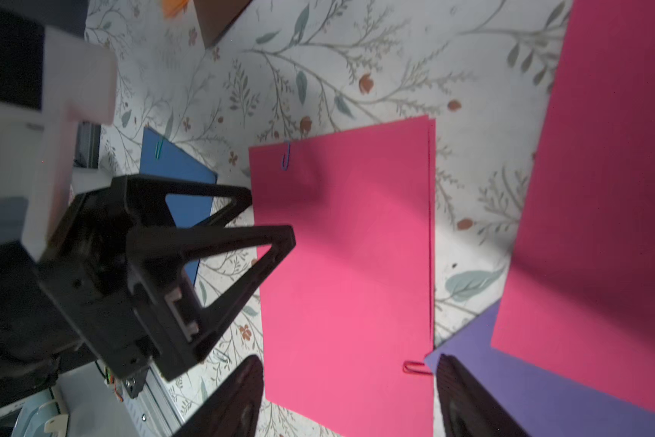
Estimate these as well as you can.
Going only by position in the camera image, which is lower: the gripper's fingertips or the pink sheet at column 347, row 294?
the gripper's fingertips
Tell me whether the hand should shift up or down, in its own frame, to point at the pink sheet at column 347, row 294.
down
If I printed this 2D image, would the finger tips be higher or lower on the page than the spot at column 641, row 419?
higher
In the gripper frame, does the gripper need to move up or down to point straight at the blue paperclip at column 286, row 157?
up
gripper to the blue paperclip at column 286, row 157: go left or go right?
left
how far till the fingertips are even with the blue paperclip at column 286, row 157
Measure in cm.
~14.0cm
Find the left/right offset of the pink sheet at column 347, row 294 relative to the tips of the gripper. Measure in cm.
left: 0.5cm
